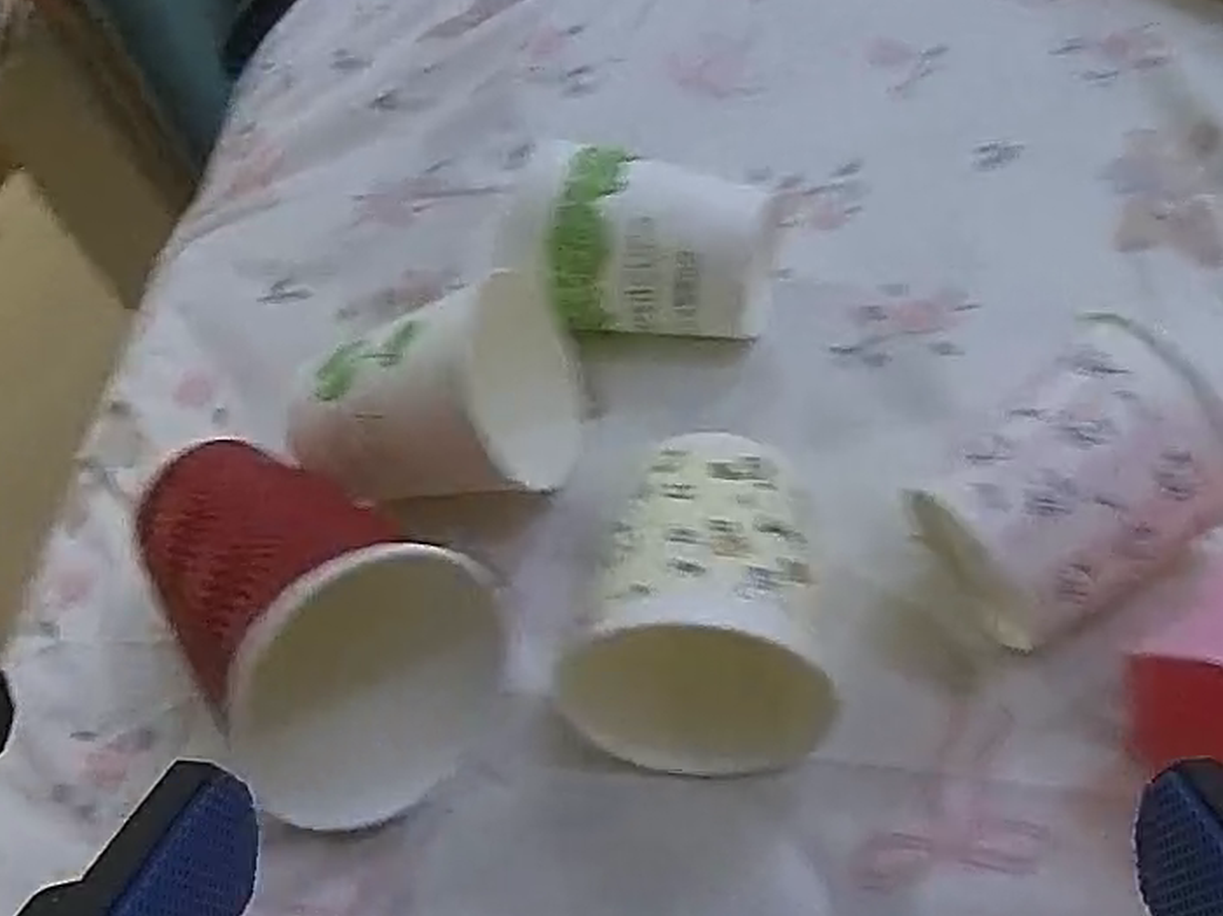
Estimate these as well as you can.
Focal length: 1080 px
If the image were spun half a turn in its own plane, would the yellowish patterned cup at (x=714, y=597) lie to the left or right of the pink-patterned white cup at (x=1089, y=492)? -> right
Cutting the photo along a vertical line between the pink-patterned white cup at (x=1089, y=492) and the red ribbed cup at (x=269, y=562), which half, left or right, would the red ribbed cup at (x=269, y=562) end up in? -> left
Seen from the reverse side of a transparent slide of this photo, which side of the yellowish patterned cup at (x=714, y=597) is the red ribbed cup at (x=269, y=562) on: left or right? -> right
